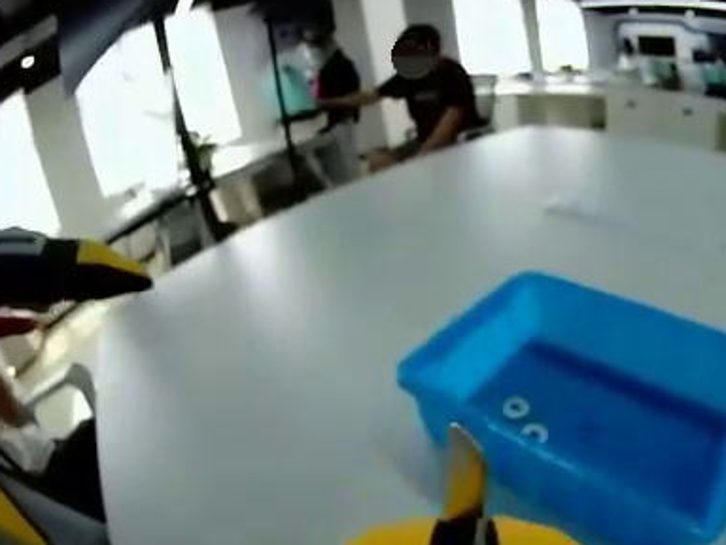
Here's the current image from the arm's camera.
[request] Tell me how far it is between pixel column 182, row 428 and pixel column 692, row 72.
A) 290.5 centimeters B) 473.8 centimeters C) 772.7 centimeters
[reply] B) 473.8 centimeters
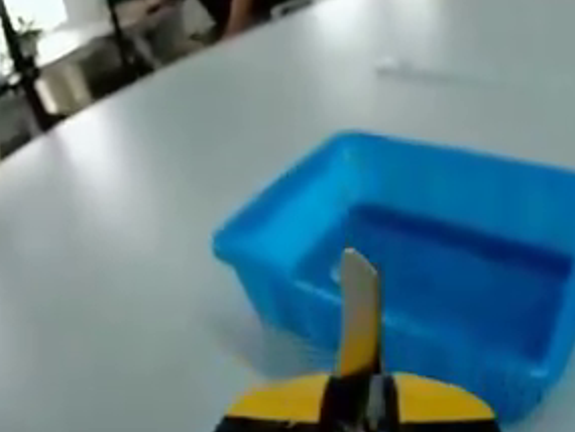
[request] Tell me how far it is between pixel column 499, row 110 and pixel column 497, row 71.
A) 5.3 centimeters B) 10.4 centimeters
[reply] B) 10.4 centimeters
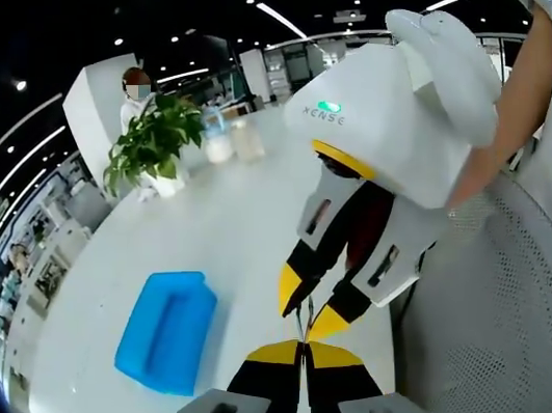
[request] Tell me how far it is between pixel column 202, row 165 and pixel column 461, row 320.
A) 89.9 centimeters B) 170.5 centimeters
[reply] A) 89.9 centimeters
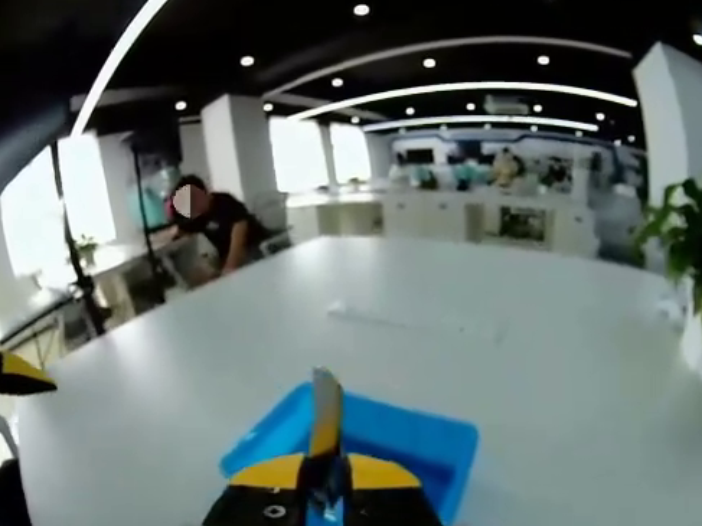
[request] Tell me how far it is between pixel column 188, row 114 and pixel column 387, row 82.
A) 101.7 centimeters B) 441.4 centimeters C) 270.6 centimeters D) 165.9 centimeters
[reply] C) 270.6 centimeters
